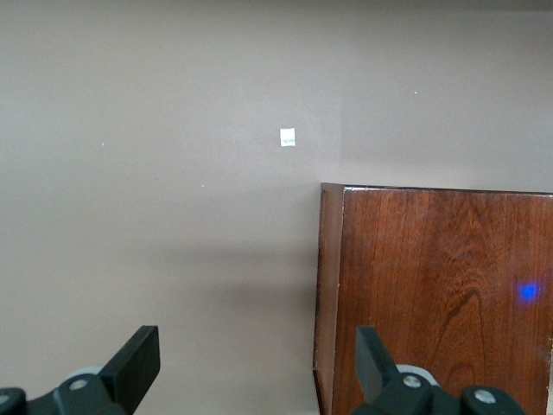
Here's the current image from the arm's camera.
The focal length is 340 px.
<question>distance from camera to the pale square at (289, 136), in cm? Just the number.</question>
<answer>56.6</answer>
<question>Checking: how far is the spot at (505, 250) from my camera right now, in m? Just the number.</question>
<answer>0.375</answer>
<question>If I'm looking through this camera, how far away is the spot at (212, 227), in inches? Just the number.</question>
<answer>22.8</answer>
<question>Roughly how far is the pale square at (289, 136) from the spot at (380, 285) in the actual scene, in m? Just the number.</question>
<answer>0.300</answer>
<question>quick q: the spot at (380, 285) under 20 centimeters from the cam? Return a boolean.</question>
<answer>False</answer>
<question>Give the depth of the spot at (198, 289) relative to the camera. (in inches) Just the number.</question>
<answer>23.1</answer>
